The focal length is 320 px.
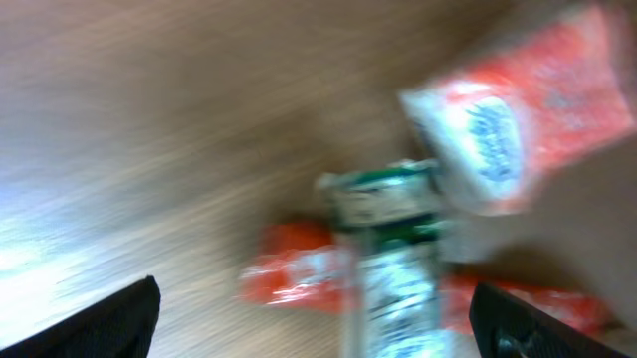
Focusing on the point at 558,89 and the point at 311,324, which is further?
the point at 311,324

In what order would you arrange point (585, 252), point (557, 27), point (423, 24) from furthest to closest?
point (585, 252)
point (423, 24)
point (557, 27)

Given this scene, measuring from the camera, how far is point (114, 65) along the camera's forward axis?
0.382ft

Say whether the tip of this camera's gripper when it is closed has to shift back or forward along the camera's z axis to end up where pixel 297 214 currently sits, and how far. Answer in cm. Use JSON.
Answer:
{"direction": "forward", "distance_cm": 3.9}

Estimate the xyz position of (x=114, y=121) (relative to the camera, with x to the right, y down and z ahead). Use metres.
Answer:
(-0.074, -0.021, 0.118)

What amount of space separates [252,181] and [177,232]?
3.5 cm

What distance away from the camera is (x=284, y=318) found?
13.6 cm

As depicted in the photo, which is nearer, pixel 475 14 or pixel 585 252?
pixel 475 14

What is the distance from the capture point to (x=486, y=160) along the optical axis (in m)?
0.116

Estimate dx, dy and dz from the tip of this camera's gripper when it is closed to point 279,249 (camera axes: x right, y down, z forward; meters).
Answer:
(-0.014, -0.007, 0.033)

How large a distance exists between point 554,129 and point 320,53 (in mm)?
92

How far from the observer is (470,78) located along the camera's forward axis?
11.1cm

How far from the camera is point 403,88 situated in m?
0.137

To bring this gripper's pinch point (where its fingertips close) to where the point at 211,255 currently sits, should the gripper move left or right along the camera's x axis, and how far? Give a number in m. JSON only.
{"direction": "left", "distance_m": 0.041}

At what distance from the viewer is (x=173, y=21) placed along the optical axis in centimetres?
11.9

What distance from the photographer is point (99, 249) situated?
12.0 centimetres

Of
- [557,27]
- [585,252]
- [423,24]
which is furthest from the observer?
[585,252]

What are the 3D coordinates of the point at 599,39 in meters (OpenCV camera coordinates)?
(0.104, -0.051, 0.117)

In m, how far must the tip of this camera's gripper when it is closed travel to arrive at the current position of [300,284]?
0.034

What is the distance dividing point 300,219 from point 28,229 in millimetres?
99

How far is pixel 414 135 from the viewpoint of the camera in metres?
0.139

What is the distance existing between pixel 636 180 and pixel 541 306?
8.4 cm

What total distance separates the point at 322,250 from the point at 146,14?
0.362ft

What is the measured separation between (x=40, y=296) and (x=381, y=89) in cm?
15.3

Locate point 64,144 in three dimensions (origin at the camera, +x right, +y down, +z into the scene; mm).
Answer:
(-91, -12, 116)

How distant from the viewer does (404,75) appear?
0.137 metres
